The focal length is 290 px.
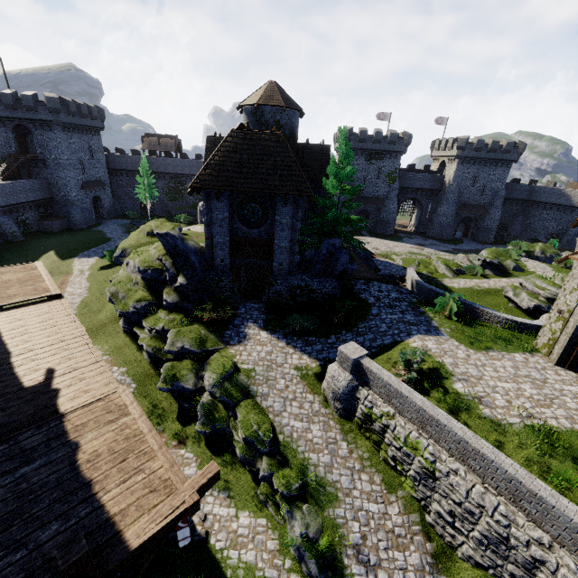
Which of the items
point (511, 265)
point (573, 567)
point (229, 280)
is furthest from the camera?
point (511, 265)

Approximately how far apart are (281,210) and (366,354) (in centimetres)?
963

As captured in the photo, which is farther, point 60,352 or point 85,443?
point 60,352

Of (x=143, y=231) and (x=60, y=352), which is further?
(x=143, y=231)

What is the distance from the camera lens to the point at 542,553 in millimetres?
7863

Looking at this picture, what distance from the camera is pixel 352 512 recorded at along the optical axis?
34.2 ft

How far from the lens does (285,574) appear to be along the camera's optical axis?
30.6 ft

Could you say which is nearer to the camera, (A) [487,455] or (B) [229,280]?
(A) [487,455]

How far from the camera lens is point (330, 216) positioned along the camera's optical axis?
19.3 metres

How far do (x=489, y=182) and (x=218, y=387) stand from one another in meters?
60.3

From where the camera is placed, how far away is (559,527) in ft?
25.3

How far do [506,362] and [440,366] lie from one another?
330cm

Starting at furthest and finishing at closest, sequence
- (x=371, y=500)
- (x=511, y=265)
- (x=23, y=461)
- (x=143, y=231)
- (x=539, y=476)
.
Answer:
(x=511, y=265) → (x=143, y=231) → (x=371, y=500) → (x=539, y=476) → (x=23, y=461)

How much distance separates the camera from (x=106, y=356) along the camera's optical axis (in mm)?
17781

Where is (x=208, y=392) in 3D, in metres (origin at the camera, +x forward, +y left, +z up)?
(14.34, 4.01, -5.13)

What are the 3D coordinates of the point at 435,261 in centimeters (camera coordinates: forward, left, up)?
(3138, -1593, 299)

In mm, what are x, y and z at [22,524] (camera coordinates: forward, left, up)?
(5184, 4787, -4220)

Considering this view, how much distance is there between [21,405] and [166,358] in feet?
28.2

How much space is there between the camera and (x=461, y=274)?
29.2m

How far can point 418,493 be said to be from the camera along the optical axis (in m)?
10.6

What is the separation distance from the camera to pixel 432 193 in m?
56.1

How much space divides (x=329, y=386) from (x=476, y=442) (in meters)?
5.99

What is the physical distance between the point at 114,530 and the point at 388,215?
56.5 meters
